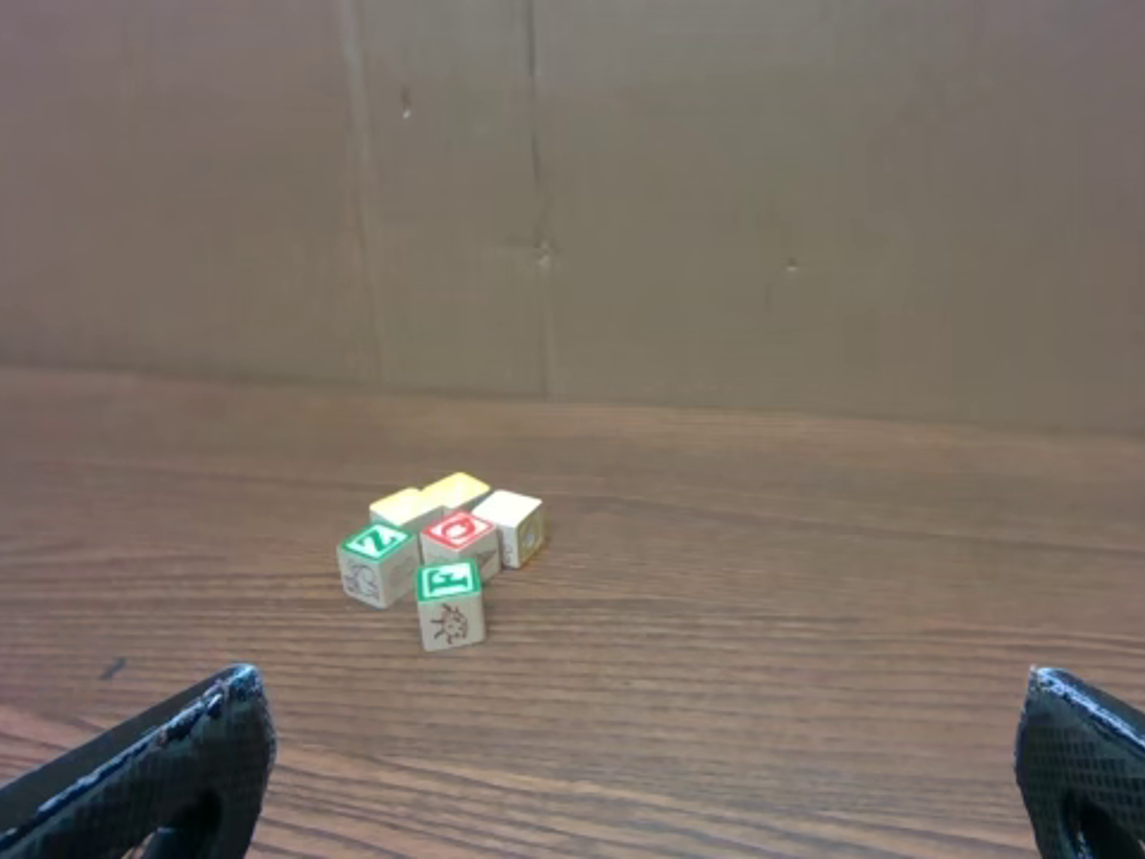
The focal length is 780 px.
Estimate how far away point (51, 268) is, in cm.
68.7
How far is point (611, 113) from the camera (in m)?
0.55
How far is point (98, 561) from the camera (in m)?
0.44
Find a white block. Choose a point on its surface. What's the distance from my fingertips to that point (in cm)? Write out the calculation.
Where the fingertips would meet: at (638, 710), depth ≈ 9.5 cm
White block: at (378, 552), depth ≈ 39.5 cm
Forward = object depth - fingertip depth = 39.5 - 9.5 = 30.0 cm
Right of the fingertips ≈ -13.4 cm
Down from the fingertips ≈ 3.0 cm
Distance = √(forward² + right² + down²) = √(30.0² + (-13.4)² + 3.0²) = 33.0 cm
